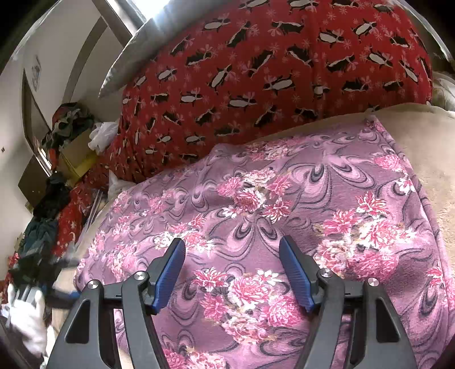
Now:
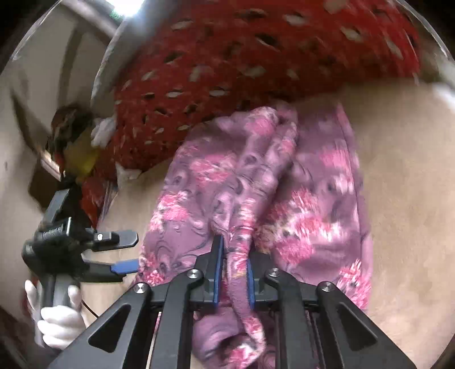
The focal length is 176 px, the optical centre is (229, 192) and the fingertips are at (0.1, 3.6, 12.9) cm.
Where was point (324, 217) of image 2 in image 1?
[397, 222]
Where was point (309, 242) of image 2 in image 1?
[390, 252]
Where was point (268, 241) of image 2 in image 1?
[339, 263]
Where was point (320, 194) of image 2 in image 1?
[387, 198]
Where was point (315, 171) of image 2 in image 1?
[376, 176]
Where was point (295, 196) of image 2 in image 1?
[362, 202]
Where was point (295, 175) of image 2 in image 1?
[356, 181]
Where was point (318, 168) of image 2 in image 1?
[377, 173]
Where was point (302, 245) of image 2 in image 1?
[384, 258]
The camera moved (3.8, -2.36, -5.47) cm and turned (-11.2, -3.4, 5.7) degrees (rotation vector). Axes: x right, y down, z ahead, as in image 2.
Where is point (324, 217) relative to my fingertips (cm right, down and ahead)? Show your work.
In image 1: (397, 222)
Lens distortion: too large to triangulate
Estimated depth: about 12.0 cm
Right of the camera: about 7.3 cm
Down from the camera: about 1.9 cm
Offset = (right, down, depth) - fingertips = (7.3, 1.9, 12.0) - (0.1, 3.6, 12.9) = (7.2, -1.7, -0.9) cm
Would closing now pinch that exact spot? no
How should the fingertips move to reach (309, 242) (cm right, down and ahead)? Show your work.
In image 1: (390, 252)
Lens distortion: too large to triangulate
Estimated depth: about 11.9 cm
Right of the camera: about 6.0 cm
Down from the camera: about 3.8 cm
Offset = (right, down, depth) - fingertips = (6.0, 3.8, 11.9) - (0.1, 3.6, 12.9) = (5.9, 0.2, -1.0) cm
Would closing now pinch that exact spot? no
